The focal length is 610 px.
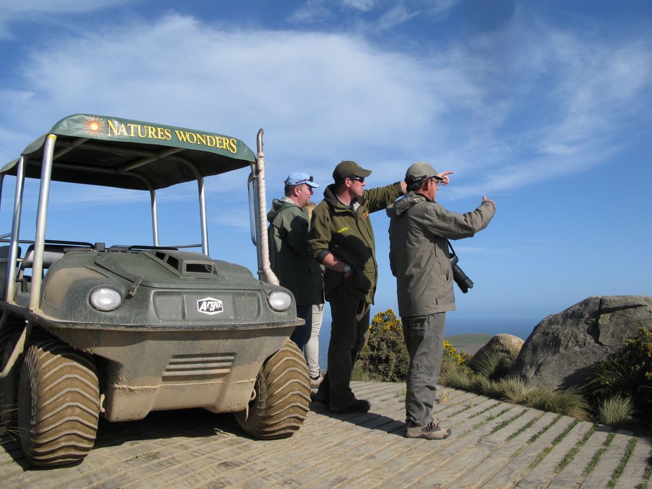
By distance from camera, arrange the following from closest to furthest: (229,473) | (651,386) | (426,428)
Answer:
(229,473)
(426,428)
(651,386)

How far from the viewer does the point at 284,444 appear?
454cm

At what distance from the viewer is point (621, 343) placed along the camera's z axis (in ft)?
22.2

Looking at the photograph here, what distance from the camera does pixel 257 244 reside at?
5355mm

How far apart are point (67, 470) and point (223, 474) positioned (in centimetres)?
97

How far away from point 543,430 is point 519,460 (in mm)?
1046

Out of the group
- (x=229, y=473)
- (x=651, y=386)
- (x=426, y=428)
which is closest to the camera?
(x=229, y=473)

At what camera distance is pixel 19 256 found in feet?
17.4

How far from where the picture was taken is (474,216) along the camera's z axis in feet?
15.8

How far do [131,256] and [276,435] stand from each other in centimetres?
176

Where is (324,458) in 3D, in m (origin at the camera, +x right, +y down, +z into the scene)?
(-0.01, 1.49, 4.25)

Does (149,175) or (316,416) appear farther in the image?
(149,175)

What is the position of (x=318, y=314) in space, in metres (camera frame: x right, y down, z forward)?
(-0.08, 0.74, 6.39)

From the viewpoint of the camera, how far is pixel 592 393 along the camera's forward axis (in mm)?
6352

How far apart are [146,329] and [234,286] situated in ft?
2.31

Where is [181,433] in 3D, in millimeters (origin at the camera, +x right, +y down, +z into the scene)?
(-1126, 1480, 4754)

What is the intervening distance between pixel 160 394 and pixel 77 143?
2.12 meters

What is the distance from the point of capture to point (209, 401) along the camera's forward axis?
4.23m

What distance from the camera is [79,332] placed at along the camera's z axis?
12.1ft

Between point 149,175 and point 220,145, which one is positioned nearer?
point 220,145

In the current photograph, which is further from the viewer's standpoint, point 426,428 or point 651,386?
point 651,386

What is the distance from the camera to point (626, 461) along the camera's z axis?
4328 millimetres

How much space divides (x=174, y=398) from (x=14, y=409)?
126 cm
